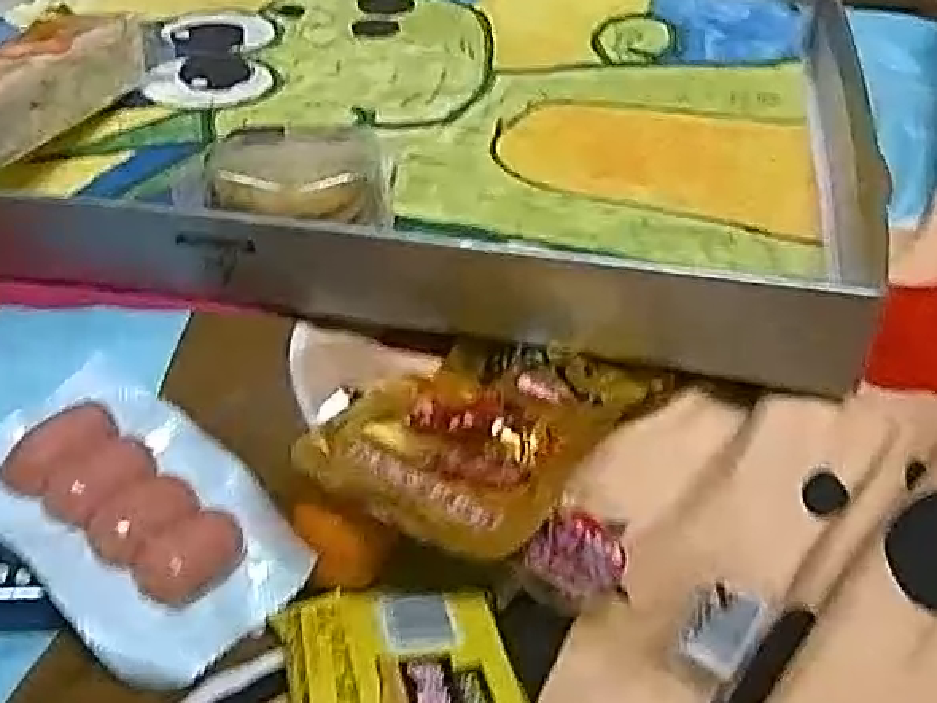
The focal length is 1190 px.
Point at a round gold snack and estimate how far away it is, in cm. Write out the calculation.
Position in the image: (295, 182)
Edges: (206, 178), (388, 178)
Apparent span = 388 - 206 = 182 px
True span ≈ 5.4 cm
Distance = focal length * true span / apparent span = 1190 * 5.4 / 182 = 35.3 cm
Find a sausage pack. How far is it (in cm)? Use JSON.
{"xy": [120, 516], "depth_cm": 28.4}
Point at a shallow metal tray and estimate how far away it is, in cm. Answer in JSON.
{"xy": [851, 158], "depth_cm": 36.7}
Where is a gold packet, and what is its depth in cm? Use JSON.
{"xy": [478, 444], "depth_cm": 29.7}
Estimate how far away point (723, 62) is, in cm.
45.0
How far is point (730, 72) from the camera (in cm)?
44.6
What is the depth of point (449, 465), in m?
0.291
